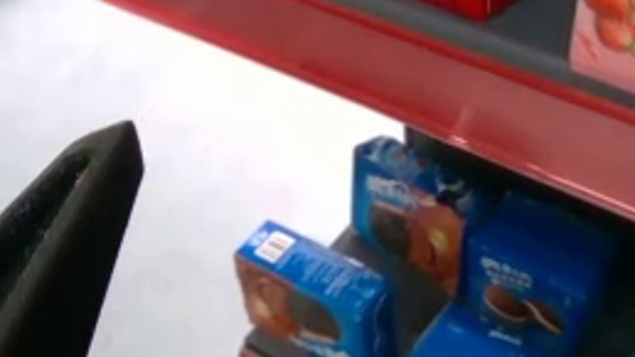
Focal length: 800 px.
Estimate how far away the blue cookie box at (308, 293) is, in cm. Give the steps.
Real span ≈ 14.1 cm
Edge pixels: (238, 255), (391, 339)
Span in pixels = √((391 - 238)² + (339 - 255)²) = 175 px
Distance from the camera = focal length · real span / span in pixels = 800 · 14.1 / 175 = 64.5 cm
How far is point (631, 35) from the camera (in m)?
0.283
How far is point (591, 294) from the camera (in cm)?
63.0
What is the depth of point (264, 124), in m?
1.618
